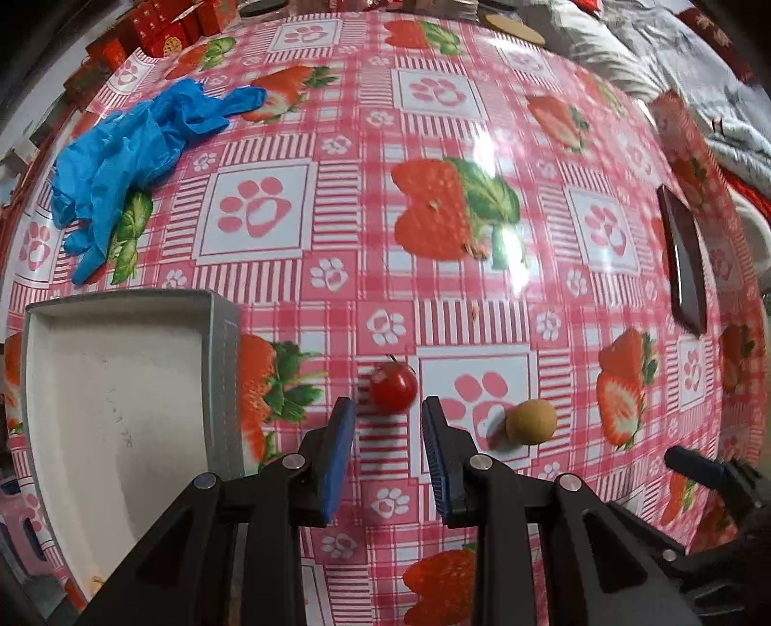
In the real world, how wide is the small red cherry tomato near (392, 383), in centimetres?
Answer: approx. 2.3 centimetres
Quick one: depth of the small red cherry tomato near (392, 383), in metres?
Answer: approx. 0.130 metres
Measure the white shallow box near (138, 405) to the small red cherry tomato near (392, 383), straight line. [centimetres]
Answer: approx. 15.3 centimetres
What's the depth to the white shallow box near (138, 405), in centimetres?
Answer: approx. 12.7 centimetres
